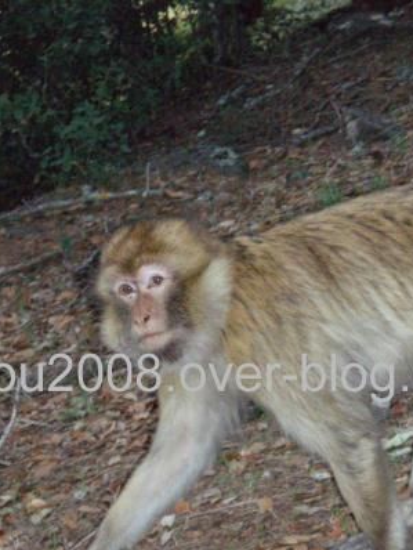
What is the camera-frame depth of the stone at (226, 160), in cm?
890.6
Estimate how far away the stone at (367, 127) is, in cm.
849.2
